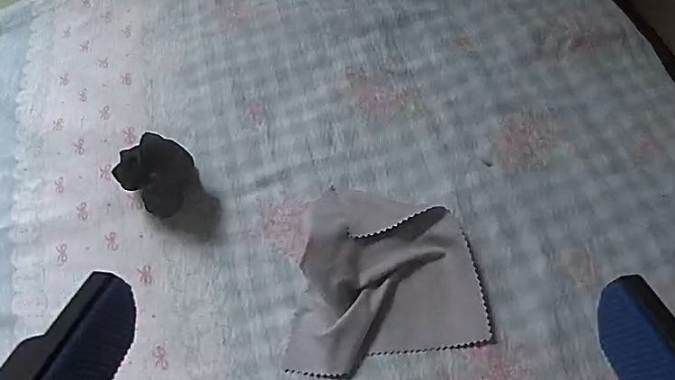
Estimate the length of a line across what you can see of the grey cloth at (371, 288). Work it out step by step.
True size: about 10.8 cm
Edges: (305, 278), (486, 307)
Size in the image = sqrt((486 - 305)^2 + (307 - 278)^2) = 183 px
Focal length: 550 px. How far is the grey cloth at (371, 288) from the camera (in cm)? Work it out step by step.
Depth = focal length * true size / size in the image = 550 * 10.8 / 183 = 32.5 cm
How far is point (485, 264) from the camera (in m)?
0.324
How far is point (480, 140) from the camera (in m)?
0.372
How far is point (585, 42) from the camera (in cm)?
40.3
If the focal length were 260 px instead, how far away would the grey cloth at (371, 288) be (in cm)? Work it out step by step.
Depth = focal length * true size / size in the image = 260 * 10.8 / 183 = 15.3 cm
